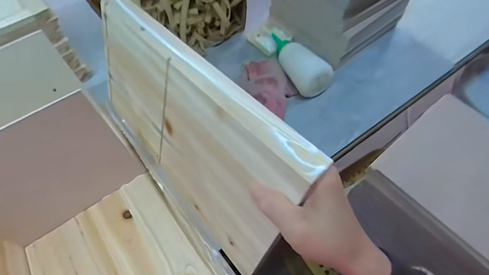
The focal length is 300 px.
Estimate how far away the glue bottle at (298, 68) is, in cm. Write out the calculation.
Endpoints: (273, 32), (317, 95)
Actual span ≈ 13.9 cm
Apparent span = √((317 − 273)² + (95 − 32)²) = 77 px
Distance = focal length × actual span ÷ apparent span = 300 × 13.9 ÷ 77 = 54.2 cm
